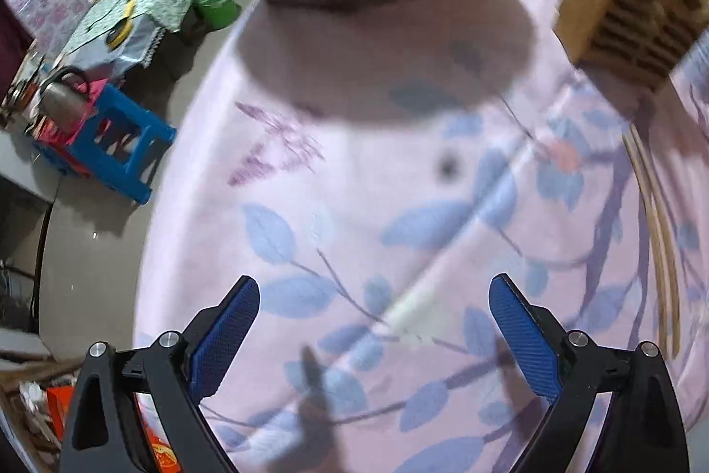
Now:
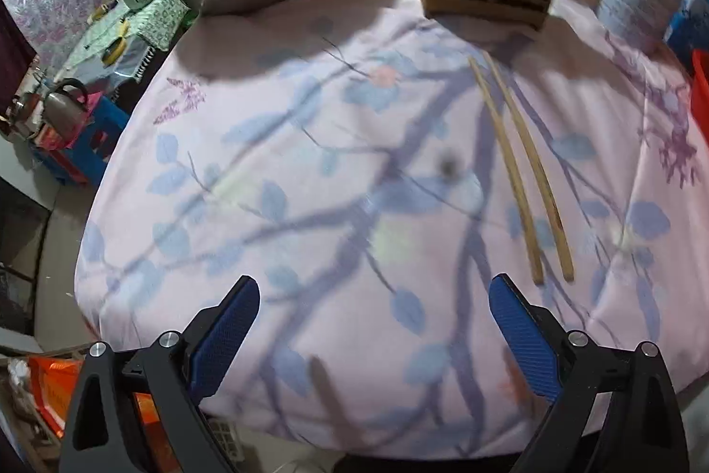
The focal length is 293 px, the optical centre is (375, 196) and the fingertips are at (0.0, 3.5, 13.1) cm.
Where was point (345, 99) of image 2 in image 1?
[540, 190]
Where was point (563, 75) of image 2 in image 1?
[679, 153]
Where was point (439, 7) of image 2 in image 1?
[589, 59]
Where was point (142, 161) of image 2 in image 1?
[225, 249]
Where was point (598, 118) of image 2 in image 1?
[698, 200]
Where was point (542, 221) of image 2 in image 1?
[669, 314]
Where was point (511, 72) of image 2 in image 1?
[650, 152]
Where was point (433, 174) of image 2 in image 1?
[616, 284]
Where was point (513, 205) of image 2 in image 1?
[656, 303]
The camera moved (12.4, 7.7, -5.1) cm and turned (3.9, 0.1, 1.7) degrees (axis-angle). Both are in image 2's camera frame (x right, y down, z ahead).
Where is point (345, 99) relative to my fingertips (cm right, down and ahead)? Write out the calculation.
In image 1: (540, 190)
Lens distortion: too large to triangulate
Estimated depth ≈ 21.6 cm
Right of the camera ≈ -2.3 cm
Down from the camera ≈ -7.5 cm
From the fingertips = (right, down, depth) - fingertips = (-2.3, -7.5, 21.6) - (0.0, 3.5, 13.1) = (-2.3, -11.0, 8.5) cm
Is that point where the fingertips would close? no
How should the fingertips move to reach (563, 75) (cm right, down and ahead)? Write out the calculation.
In image 1: (679, 153)
Lens distortion: too large to triangulate
Estimated depth ≈ 22.8 cm
Right of the camera ≈ 18.6 cm
Down from the camera ≈ -12.0 cm
From the fingertips = (right, down, depth) - fingertips = (18.6, -12.0, 22.8) - (0.0, 3.5, 13.1) = (18.6, -15.5, 9.7) cm
Is that point where the fingertips would close? no
